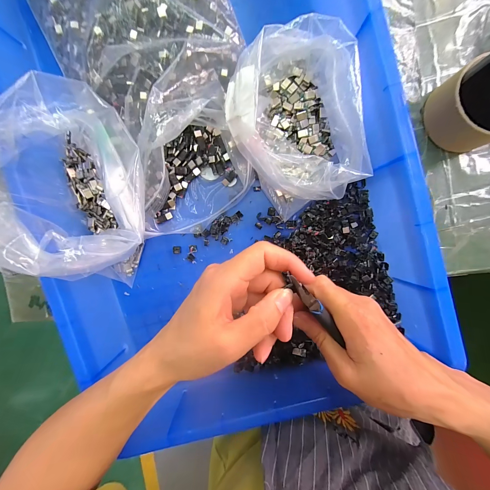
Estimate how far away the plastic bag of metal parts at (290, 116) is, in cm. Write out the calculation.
Edges: (298, 17), (298, 211)
Real size: about 19.6 cm
Size in the image = 211 - 17 = 194 px
Focal length: about 230 px
Distance from the camera = focal length * real size / size in the image = 230 * 19.6 / 194 = 23.2 cm
